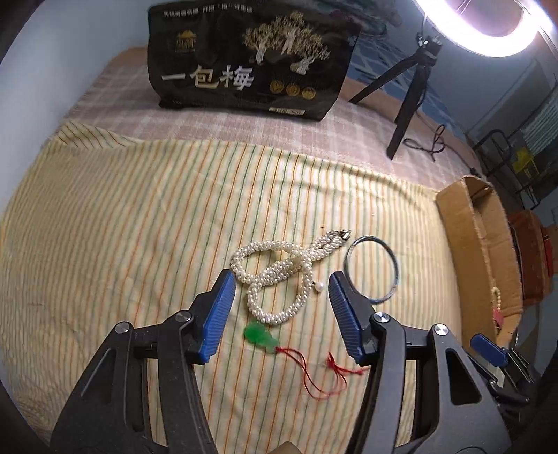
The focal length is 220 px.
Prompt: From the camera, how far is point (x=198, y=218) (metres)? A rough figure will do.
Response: 0.18

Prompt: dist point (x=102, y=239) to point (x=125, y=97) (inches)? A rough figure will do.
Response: 9

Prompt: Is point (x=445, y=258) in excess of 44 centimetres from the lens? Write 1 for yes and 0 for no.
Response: 0

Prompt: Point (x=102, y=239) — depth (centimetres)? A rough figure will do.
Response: 15

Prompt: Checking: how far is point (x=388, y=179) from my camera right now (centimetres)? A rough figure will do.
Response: 24

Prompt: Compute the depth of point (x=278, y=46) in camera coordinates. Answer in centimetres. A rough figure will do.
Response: 18

